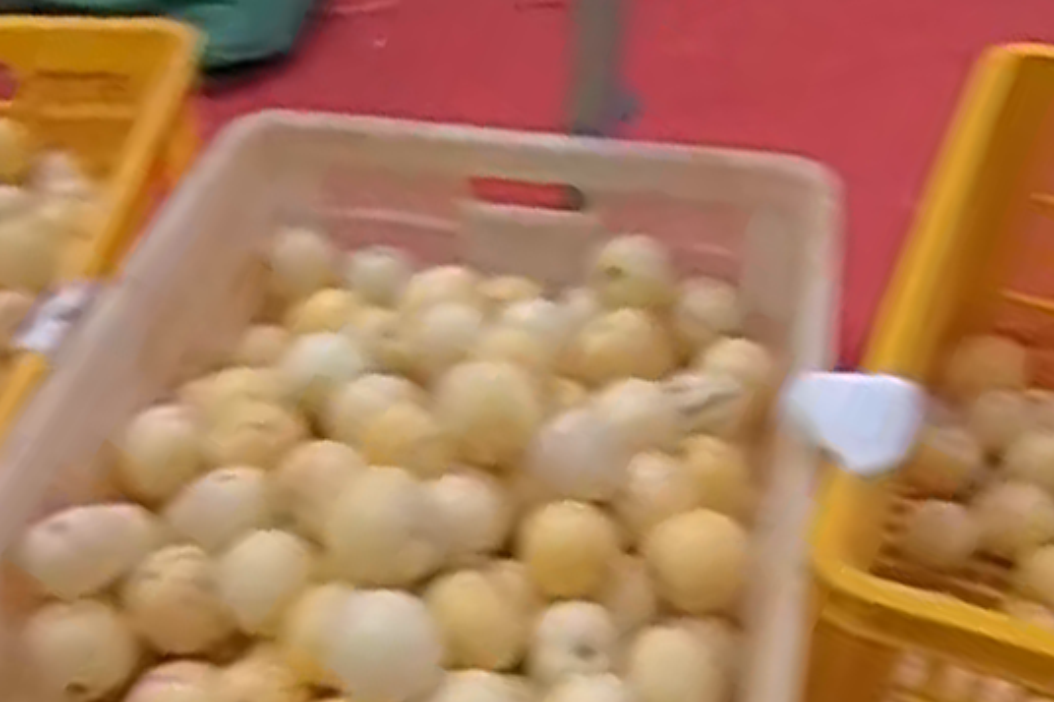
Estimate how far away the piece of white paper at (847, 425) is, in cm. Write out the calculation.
Edge pixels: (785, 414), (926, 414)
True size ≈ 7.2 cm
Size in pixels = 926 - 785 = 141 px
Focal length ≈ 1520 px
Distance from the camera = focal length × true size / size in pixels = 1520 × 7.2 / 141 = 77.6 cm
